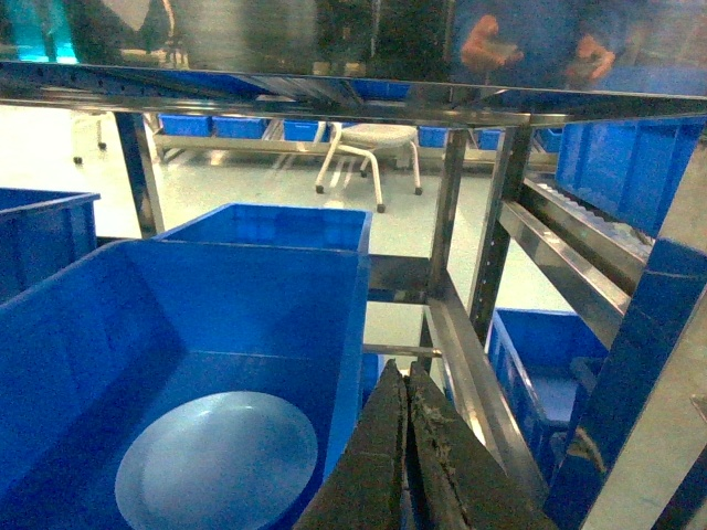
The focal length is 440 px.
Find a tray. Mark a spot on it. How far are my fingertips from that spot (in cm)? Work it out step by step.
Where the fingertips would meet: pixel (399, 374), depth ≈ 10.1 cm
Tray: pixel (218, 459), depth ≈ 45.4 cm
Ahead = object depth − fingertip depth = 45.4 − 10.1 = 35.3 cm
Right of the fingertips ≈ -15.4 cm
Down from the fingertips ≈ 16.8 cm
Straight-line distance = √(ahead² + right² + down²) = √(35.3² + (-15.4)² + 16.8²) = 42.0 cm
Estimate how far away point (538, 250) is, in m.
0.671
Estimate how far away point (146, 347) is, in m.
0.621
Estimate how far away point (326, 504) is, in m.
0.063
